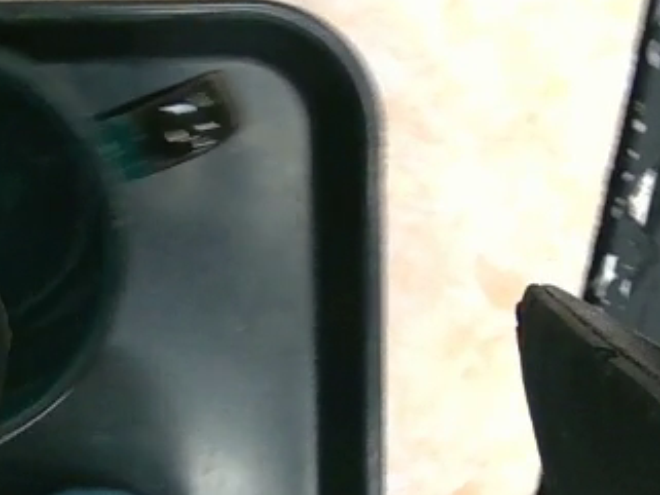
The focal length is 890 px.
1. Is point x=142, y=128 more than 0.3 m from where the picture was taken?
Nope.
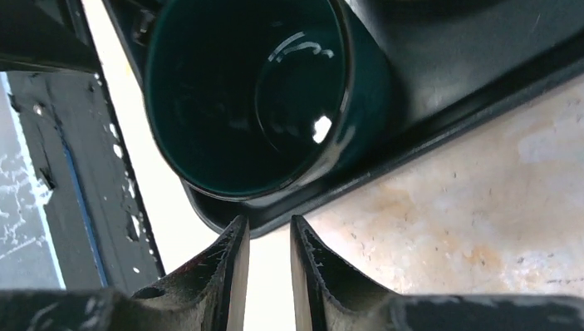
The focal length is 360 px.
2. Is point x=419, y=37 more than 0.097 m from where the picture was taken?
Yep.
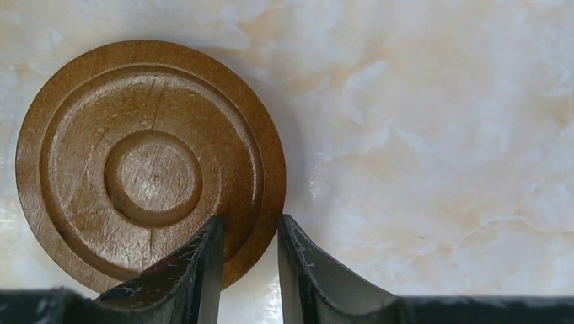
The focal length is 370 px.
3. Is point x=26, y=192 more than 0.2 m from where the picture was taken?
Nope.
